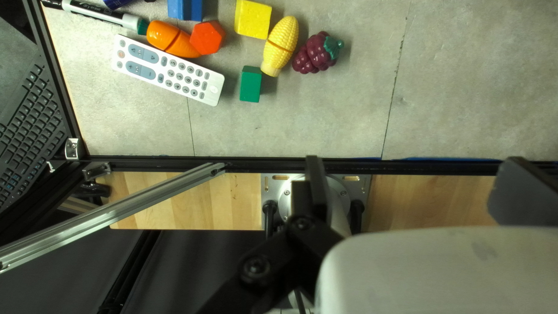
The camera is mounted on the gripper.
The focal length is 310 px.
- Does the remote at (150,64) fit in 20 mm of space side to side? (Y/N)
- N
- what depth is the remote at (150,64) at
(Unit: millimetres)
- The camera is 418 mm from the remote at (150,64).
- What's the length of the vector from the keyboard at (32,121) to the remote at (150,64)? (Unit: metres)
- Straight line: 0.228 m.
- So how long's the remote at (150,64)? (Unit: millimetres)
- Somewhere around 149 mm.
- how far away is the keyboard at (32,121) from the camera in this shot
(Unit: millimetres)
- 480 mm, roughly.
